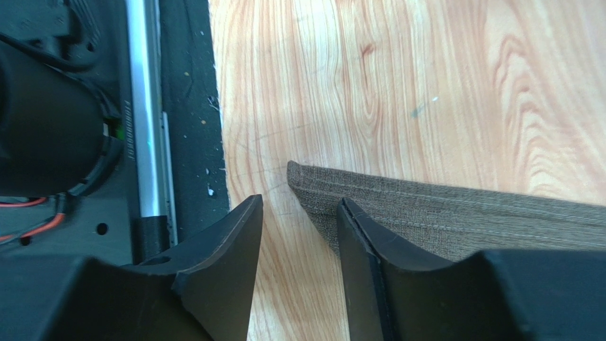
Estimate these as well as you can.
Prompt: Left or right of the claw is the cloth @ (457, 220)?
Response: Pretty sure it's right.

